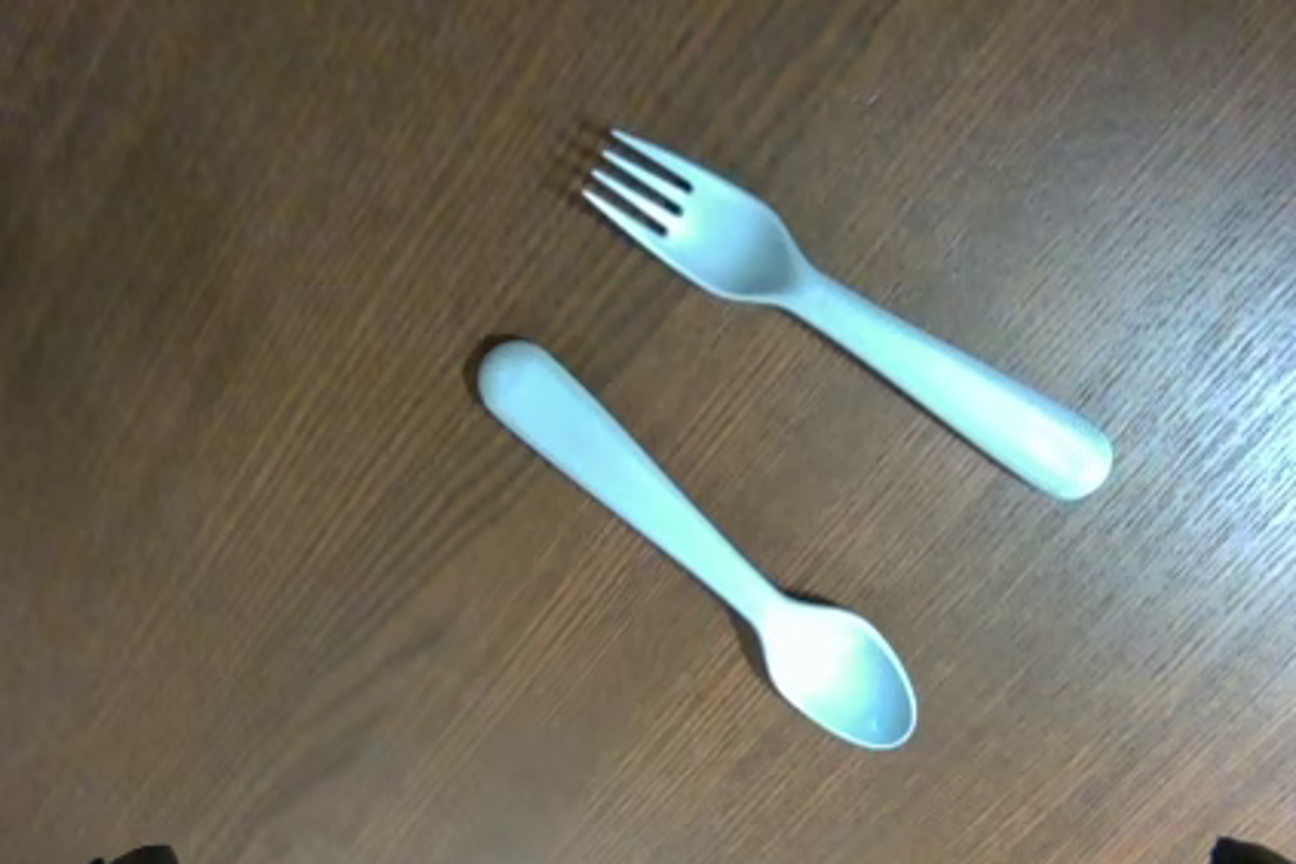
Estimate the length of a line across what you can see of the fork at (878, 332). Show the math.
Real size ≈ 15.9 cm
Edges: (597, 163), (1107, 469)
Size in the image = √((1107 − 597)² + (469 − 163)²) = 595 px
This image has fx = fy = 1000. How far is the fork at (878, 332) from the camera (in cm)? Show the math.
Distance from the camera = focal length × real size / size in the image = 1000 × 15.9 / 595 = 26.7 cm
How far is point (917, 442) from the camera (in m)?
0.277
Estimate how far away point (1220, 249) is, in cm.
26.1
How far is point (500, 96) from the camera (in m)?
0.245
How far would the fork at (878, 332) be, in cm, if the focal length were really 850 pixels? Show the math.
Distance from the camera = focal length × real size / size in the image = 850 × 15.9 / 595 = 22.7 cm
